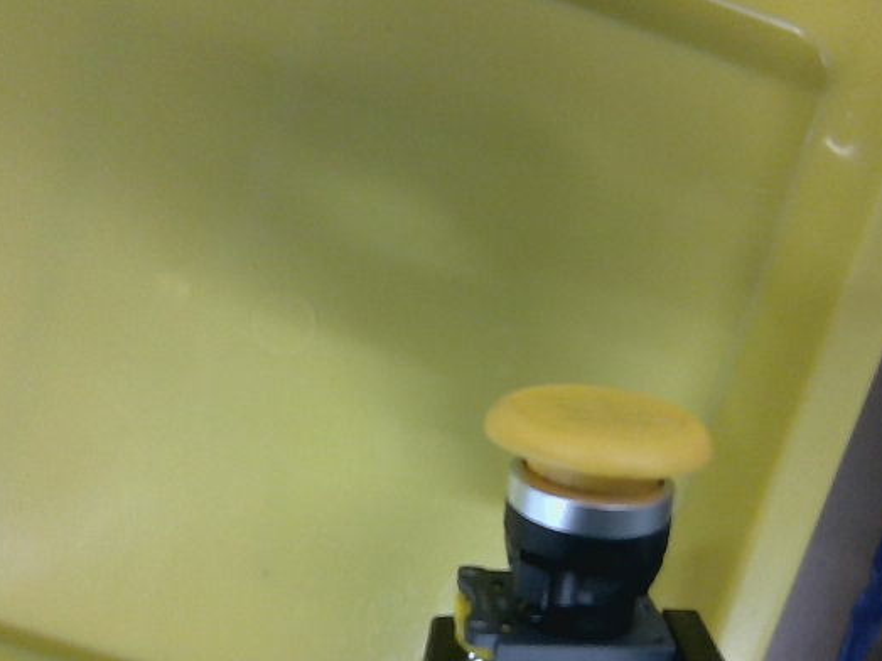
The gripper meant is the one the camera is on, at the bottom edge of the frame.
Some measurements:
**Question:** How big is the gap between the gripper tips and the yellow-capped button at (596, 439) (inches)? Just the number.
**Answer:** 2.1

